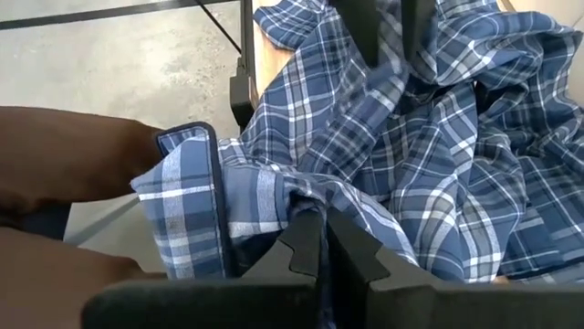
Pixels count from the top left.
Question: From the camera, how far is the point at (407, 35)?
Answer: 21.3 centimeters.

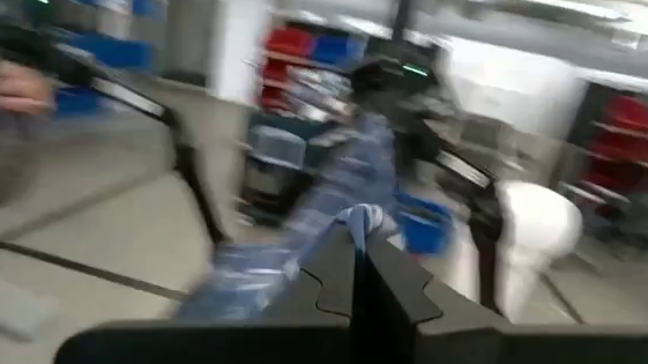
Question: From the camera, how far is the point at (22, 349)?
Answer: 147.6 centimeters.

